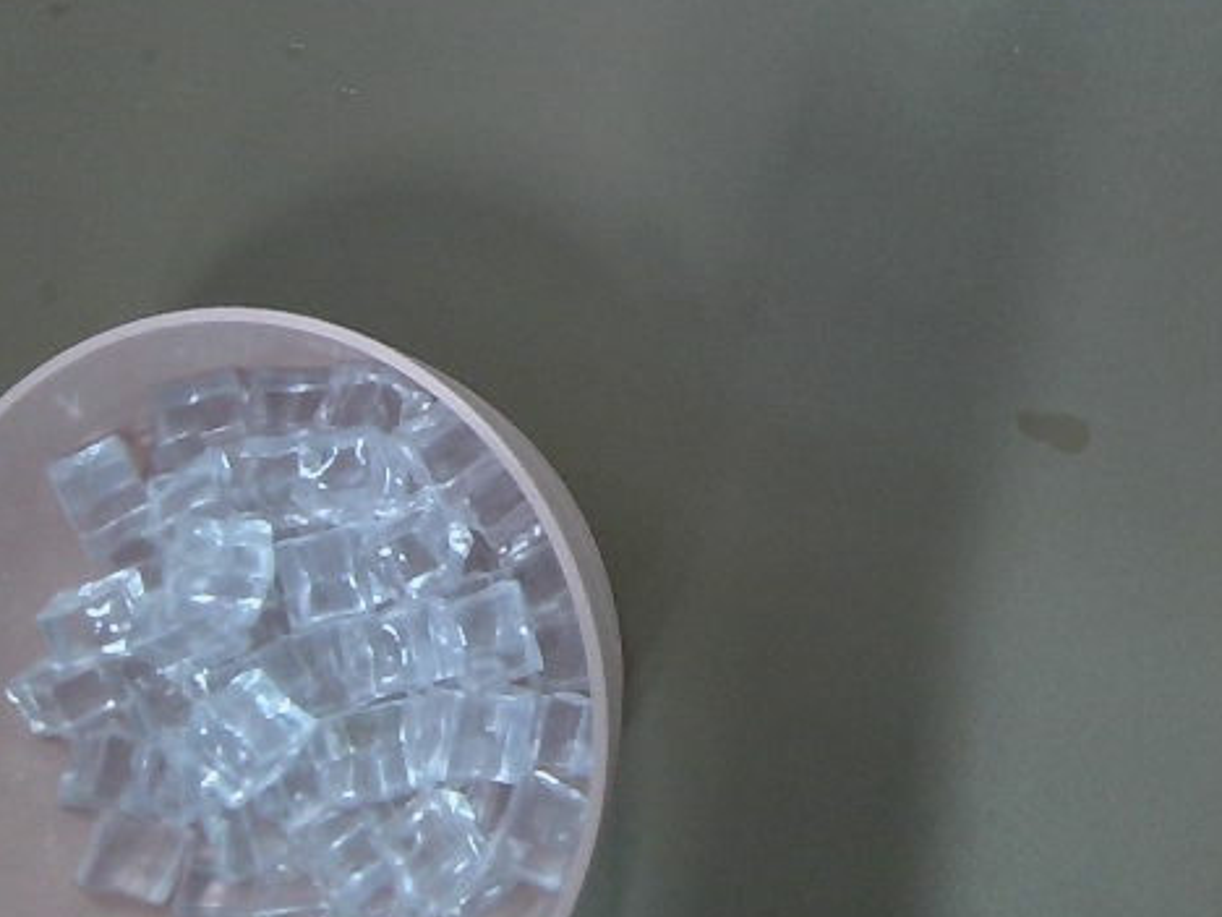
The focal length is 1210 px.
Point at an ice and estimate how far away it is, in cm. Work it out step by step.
Position in the image: (137, 855)
Edge pixels: (88, 848), (180, 869)
Span in the image = sqrt((180 - 88)^2 + (869 - 848)^2) = 94 px
Real span ≈ 2.8 cm
Depth = focal length * real span / span in the image = 1210 * 2.8 / 94 = 36.0 cm
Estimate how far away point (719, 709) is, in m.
0.375
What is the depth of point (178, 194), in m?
0.414
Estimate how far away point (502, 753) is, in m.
0.325
